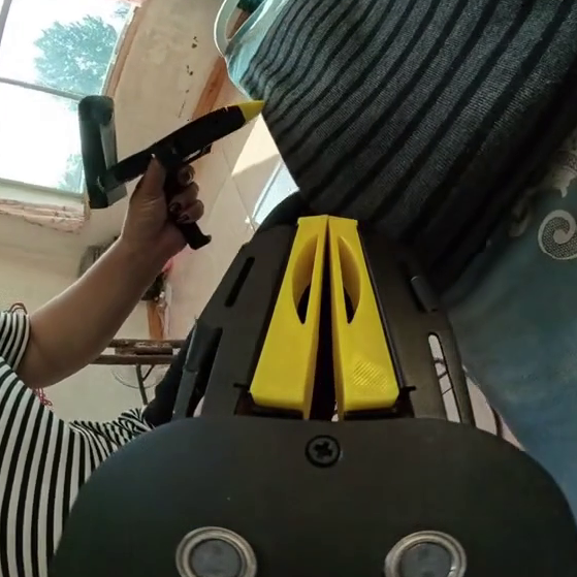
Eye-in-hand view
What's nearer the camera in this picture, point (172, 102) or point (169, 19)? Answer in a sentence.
Of point (172, 102) and point (169, 19), the one in front from the camera's view is point (169, 19).
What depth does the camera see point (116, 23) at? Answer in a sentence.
From where the picture was taken, point (116, 23) is about 5 ft away.
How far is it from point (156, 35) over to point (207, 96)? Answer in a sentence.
The vector from point (156, 35) to point (207, 96) has a length of 2 ft.
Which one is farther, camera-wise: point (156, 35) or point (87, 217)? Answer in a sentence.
Between point (156, 35) and point (87, 217), the more distant from the lens is point (87, 217).
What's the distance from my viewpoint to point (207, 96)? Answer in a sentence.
The distance between the lens and point (207, 96) is 7 ft.
